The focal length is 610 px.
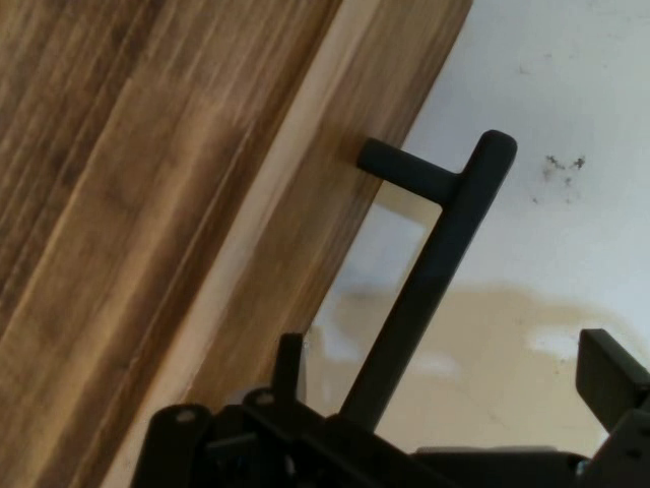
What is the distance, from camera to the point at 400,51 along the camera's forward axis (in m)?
0.240

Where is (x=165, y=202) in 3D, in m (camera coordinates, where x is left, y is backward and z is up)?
(0.051, -0.197, 0.013)

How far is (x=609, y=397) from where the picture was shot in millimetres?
153

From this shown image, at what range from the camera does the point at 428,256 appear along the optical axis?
0.235 m

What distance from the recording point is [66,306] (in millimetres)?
202

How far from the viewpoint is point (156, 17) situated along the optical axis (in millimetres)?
206

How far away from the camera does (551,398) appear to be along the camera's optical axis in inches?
11.00

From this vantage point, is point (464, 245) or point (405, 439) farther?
point (405, 439)

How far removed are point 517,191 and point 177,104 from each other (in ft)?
0.564

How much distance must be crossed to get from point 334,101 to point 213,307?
8.0 cm

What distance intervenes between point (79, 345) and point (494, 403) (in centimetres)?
18.4

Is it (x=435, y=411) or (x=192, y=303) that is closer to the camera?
(x=192, y=303)

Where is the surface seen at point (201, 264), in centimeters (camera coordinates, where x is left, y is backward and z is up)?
(4.0, -20.0, -0.7)

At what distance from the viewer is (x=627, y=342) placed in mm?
273

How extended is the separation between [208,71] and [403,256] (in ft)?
0.489

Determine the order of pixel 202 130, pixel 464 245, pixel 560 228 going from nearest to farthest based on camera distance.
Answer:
pixel 202 130, pixel 464 245, pixel 560 228

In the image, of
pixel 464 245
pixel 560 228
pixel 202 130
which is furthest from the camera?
pixel 560 228

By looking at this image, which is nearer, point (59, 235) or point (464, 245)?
point (59, 235)

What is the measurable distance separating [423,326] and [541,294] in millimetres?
82

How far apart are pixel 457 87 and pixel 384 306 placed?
4.60 inches

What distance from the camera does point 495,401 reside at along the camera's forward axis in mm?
287

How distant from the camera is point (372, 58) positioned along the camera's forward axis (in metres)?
0.218

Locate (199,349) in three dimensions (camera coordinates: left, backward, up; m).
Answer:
(0.042, -0.205, -0.035)
